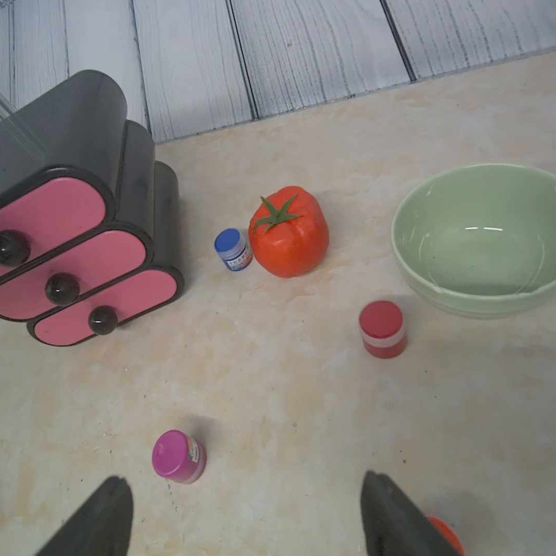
Could you tell me the width of the tomato? -> ~7.0 centimetres
Distance of the tomato from the lens? -> ~30.5 centimetres
Give me the range from the camera to the blue can. -> ~36.8 centimetres
